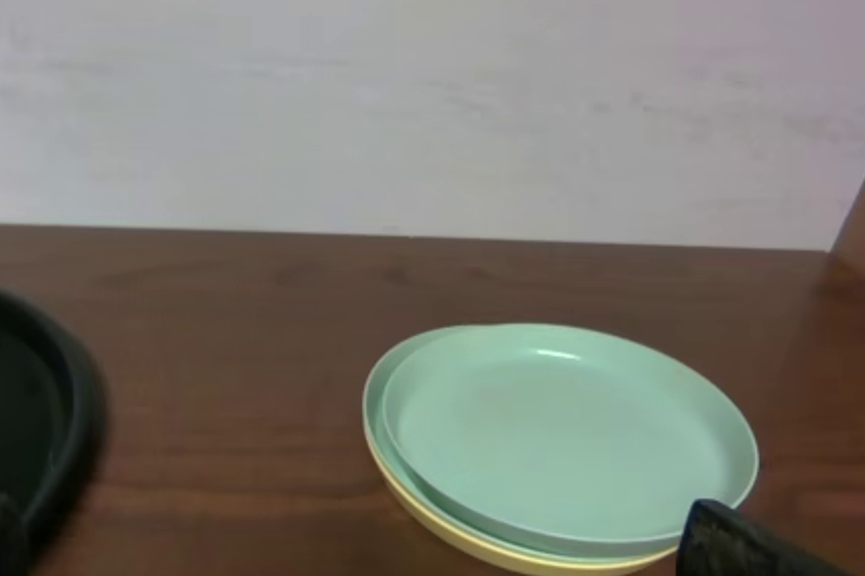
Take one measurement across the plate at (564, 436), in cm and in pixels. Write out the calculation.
Real size ≈ 18.6 cm
Opposite edges: (384, 404), (753, 478)
Apparent size = sqrt((753 - 384)^2 + (478 - 404)^2) = 376 px
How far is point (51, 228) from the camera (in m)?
0.59
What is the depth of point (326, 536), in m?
0.32
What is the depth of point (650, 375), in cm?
40.9
